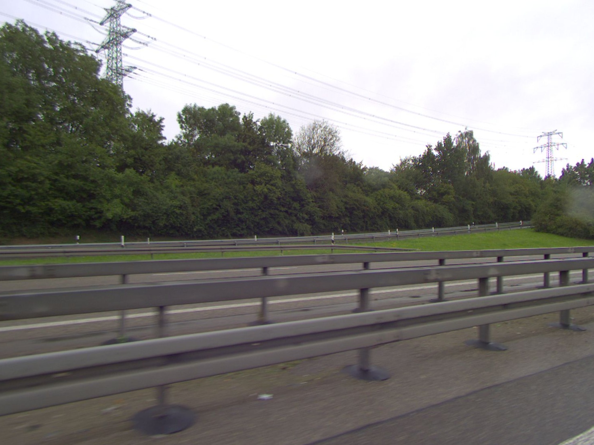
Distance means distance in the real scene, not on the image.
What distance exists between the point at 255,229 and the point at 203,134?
1188cm

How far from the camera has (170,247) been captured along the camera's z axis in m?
21.7

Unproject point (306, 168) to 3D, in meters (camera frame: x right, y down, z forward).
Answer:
(1.16, -6.67, 51.06)

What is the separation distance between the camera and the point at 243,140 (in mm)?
44970

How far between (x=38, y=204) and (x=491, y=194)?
240 ft

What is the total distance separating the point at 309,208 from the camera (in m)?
47.1

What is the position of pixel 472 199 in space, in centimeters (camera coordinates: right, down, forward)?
(3037, -376, 6951)

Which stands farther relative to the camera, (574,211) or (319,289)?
(574,211)

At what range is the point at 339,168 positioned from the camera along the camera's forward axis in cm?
5789

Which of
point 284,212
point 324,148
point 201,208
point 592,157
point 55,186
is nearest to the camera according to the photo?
point 55,186

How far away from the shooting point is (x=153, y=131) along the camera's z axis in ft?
128

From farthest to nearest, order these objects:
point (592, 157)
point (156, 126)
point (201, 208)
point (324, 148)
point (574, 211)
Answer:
point (592, 157) → point (574, 211) → point (324, 148) → point (156, 126) → point (201, 208)

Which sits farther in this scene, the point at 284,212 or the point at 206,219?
the point at 284,212

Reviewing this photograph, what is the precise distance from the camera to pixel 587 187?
212ft

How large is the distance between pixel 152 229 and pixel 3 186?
24536mm

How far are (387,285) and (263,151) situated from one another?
42772 millimetres

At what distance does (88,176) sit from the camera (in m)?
32.1

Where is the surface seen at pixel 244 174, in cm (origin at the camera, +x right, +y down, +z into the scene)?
(-577, -504, 4360)

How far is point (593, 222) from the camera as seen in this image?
184 ft

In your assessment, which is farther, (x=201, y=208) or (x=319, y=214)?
(x=319, y=214)

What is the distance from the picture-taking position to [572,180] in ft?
222

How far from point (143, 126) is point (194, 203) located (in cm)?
978

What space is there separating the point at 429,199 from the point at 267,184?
33853mm
